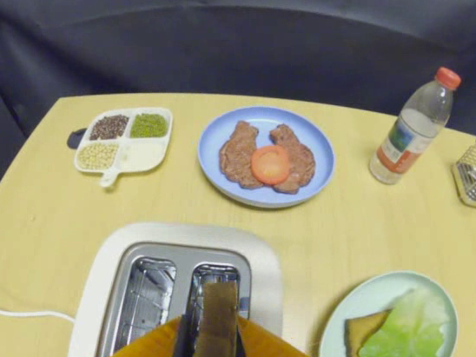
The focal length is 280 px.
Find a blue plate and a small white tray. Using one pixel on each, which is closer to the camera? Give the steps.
Blue plate: at (263, 117), depth: about 46.3 cm
Small white tray: at (140, 152), depth: about 42.0 cm
Comparison: 42.0 < 46.3
Answer: small white tray
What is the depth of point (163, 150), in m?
0.420
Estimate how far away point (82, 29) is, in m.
0.468
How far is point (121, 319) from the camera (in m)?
0.147
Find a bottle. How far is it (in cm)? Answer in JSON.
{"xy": [426, 113], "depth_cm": 26.7}
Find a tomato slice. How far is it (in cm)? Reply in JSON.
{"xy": [271, 156], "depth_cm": 39.5}
